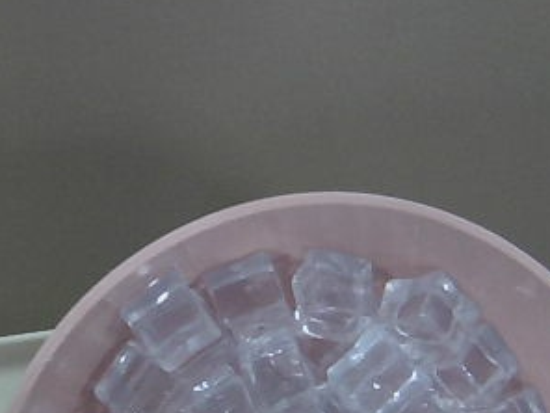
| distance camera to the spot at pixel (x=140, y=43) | 13.6 inches. |
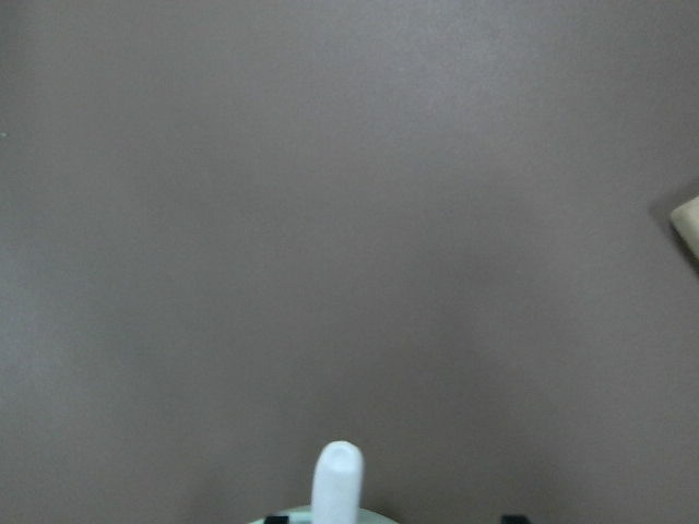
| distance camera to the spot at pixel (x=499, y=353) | 9.2 inches. |
